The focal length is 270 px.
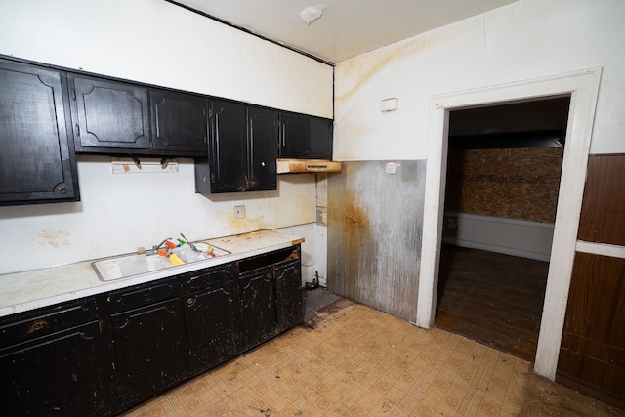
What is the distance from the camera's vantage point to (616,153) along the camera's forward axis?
1677 mm

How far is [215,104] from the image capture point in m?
2.21

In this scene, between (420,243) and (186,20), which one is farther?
(420,243)

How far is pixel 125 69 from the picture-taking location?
182 cm

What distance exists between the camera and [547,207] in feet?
14.9

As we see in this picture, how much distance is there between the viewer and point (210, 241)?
2479 millimetres

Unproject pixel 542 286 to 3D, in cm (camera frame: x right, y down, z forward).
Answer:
(313, 106, 362)

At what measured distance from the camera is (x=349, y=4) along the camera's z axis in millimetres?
2020

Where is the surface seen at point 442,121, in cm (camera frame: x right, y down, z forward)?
(118, -78, 240)

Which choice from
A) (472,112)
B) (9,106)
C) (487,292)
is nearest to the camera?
(9,106)

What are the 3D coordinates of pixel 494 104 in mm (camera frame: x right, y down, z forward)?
(1510, -858, 2207)

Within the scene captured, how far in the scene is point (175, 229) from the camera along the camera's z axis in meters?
2.30

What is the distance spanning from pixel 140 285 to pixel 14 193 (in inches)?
32.3

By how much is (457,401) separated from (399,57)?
2.92m

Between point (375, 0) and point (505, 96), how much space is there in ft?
4.03

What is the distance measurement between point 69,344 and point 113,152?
3.79 ft

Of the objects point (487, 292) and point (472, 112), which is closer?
point (487, 292)

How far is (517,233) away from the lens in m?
4.92

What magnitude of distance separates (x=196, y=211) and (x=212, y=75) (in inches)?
46.2

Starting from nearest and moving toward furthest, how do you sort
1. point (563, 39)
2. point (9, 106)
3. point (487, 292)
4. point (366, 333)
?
point (9, 106) < point (563, 39) < point (366, 333) < point (487, 292)

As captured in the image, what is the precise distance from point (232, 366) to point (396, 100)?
2.83m

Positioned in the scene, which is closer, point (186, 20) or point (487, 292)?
point (186, 20)

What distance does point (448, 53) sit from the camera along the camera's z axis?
2.31 m
